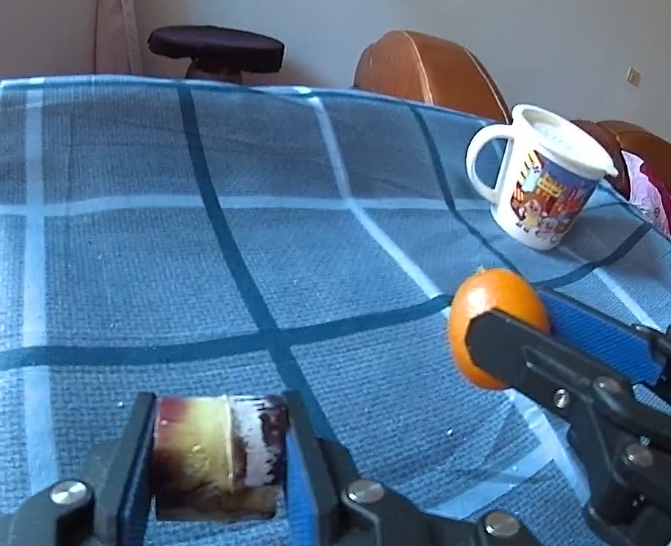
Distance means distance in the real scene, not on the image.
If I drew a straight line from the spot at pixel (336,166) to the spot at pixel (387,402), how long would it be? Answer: roughly 19.1 cm
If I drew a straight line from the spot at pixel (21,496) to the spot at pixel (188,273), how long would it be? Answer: roughly 13.6 cm
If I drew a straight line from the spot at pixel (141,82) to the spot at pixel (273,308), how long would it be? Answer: roughly 18.9 cm
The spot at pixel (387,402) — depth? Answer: roughly 19.5 cm
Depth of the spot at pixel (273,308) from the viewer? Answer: roughly 22.2 cm
